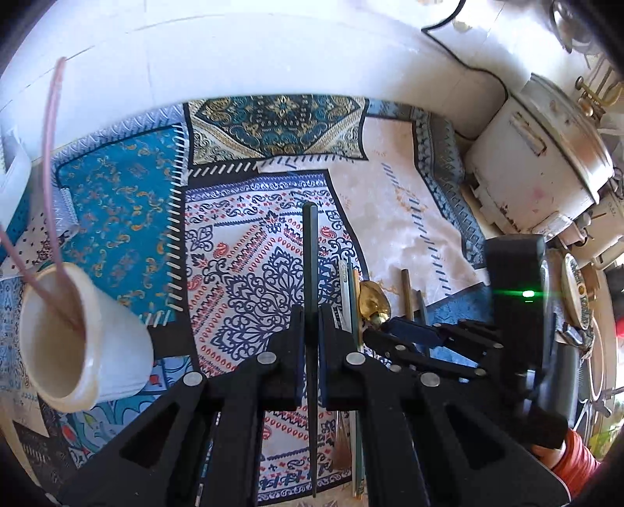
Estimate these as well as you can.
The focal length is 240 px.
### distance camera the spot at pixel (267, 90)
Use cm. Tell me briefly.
The spot at pixel (267, 90) lies at roughly 25.0 centimeters from the camera.

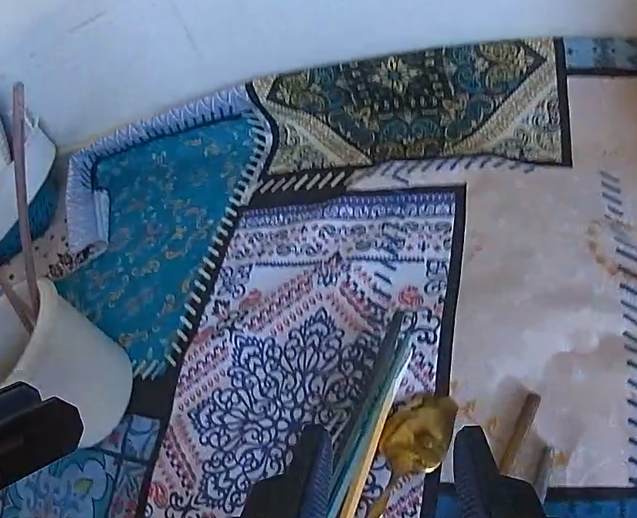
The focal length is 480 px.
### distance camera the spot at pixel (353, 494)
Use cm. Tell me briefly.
The spot at pixel (353, 494) lies at roughly 20.5 centimeters from the camera.

